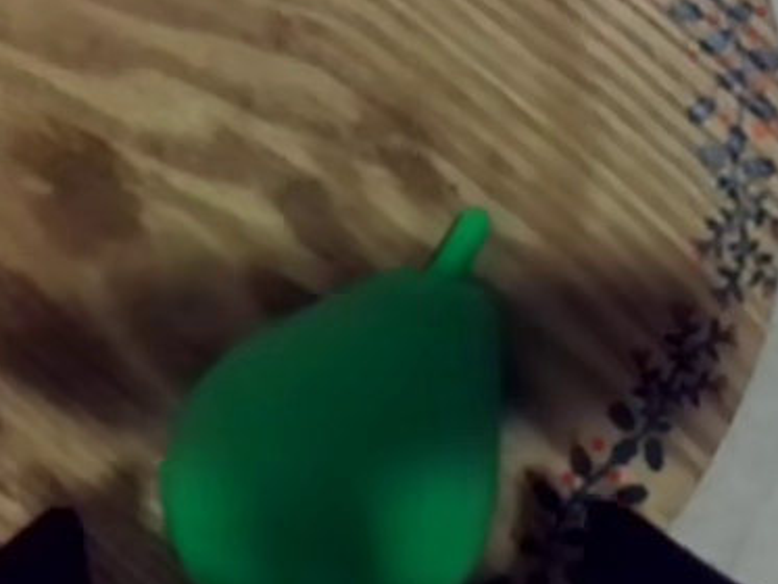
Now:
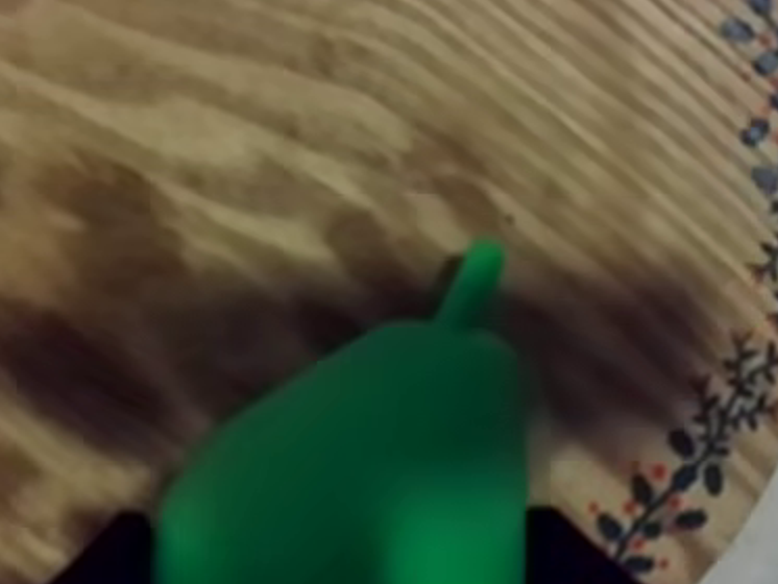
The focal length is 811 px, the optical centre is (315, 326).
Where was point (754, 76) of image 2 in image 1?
[700, 54]
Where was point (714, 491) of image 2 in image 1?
[655, 466]
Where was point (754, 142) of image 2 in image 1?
[699, 120]
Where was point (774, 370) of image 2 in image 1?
[717, 346]
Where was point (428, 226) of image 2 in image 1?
[374, 194]
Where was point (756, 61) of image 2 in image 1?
[703, 40]
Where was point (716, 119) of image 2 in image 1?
[661, 96]
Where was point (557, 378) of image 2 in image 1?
[499, 346]
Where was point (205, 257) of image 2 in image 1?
[164, 221]
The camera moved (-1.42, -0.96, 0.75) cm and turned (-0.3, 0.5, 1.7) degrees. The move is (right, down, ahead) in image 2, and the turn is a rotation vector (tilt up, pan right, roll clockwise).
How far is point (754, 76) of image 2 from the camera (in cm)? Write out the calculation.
In image 1: (700, 54)
Lens distortion: too large to triangulate
Estimated depth: about 16.5 cm
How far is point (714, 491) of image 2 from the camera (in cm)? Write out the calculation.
In image 1: (655, 466)
Lens distortion: too large to triangulate
Estimated depth: about 17.8 cm
